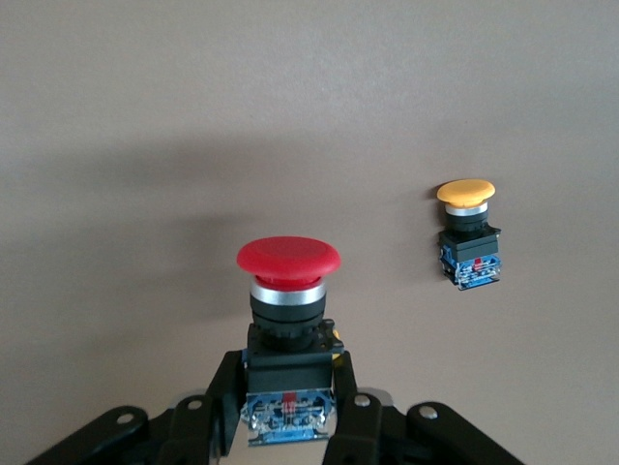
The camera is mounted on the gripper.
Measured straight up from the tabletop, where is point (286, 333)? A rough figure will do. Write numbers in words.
fifteen centimetres
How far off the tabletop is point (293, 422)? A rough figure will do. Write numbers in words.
sixteen centimetres
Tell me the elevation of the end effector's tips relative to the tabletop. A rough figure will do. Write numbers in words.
thirteen centimetres
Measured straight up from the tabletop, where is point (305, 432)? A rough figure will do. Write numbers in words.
sixteen centimetres
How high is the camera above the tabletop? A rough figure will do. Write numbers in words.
twenty-seven centimetres
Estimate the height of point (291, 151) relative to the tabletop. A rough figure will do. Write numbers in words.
zero centimetres
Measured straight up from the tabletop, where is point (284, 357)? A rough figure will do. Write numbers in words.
fifteen centimetres
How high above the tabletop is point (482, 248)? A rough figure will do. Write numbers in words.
three centimetres
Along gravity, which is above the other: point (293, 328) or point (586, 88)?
point (293, 328)
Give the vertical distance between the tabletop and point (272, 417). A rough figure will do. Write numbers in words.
sixteen centimetres
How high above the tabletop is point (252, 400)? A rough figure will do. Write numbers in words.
sixteen centimetres
